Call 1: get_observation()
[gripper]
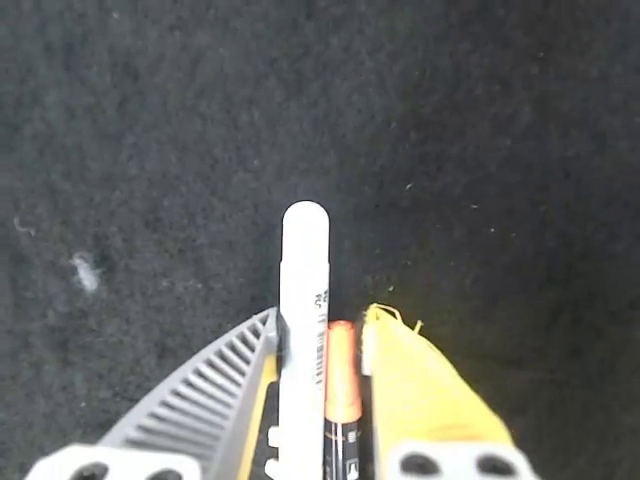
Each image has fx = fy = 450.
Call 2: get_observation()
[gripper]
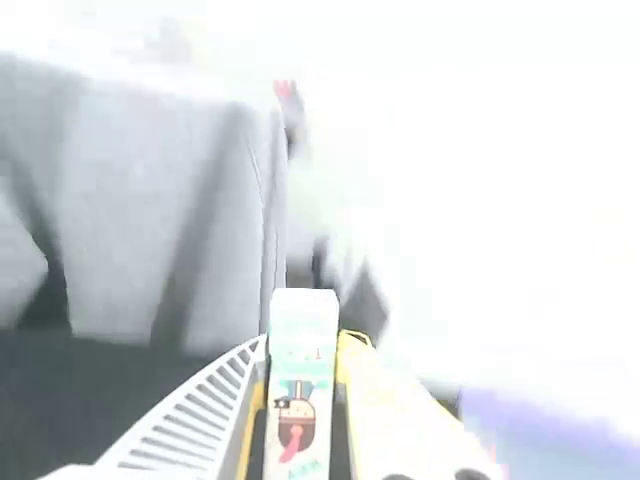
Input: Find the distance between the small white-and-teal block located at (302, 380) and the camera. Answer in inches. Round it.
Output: ~5 inches
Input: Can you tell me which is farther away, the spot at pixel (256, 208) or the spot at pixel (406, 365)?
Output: the spot at pixel (406, 365)
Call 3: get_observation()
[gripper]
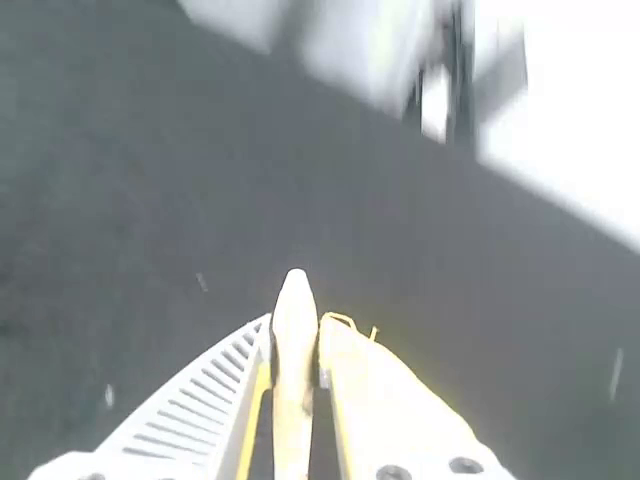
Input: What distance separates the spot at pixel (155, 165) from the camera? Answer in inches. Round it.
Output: ~13 inches
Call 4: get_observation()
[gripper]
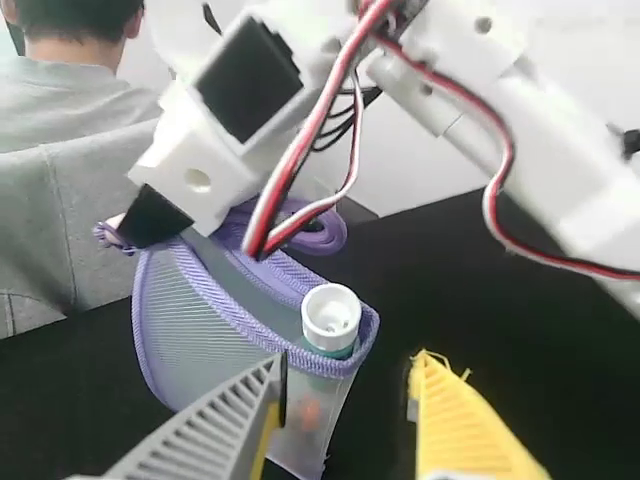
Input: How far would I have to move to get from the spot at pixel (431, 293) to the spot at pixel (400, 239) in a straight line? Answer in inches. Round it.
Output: ~4 inches
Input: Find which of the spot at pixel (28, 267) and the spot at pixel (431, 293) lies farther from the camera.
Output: the spot at pixel (28, 267)
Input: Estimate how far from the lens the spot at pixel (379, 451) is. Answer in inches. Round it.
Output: ~13 inches
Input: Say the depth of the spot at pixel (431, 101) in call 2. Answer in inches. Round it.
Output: ~52 inches
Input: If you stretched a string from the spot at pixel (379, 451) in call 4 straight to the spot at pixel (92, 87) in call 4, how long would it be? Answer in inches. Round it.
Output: ~21 inches
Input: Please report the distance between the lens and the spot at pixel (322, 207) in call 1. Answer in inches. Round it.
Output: ~5 inches
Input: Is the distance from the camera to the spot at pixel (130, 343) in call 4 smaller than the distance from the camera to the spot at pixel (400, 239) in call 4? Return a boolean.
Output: true
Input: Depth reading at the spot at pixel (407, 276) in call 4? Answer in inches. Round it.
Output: ~20 inches
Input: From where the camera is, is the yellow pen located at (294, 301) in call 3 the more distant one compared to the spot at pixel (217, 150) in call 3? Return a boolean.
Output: false
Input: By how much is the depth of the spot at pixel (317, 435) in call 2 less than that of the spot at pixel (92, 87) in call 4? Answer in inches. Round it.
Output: 18 inches
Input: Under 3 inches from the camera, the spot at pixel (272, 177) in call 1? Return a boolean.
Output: false
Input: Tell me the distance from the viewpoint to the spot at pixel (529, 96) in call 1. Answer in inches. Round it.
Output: ~4 inches
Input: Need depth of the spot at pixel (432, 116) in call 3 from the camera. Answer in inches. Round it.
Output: ~51 inches
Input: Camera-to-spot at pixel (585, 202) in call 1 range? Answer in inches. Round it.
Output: ~5 inches
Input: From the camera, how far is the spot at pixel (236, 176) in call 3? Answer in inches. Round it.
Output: ~14 inches
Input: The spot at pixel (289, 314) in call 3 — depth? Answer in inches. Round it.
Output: ~5 inches
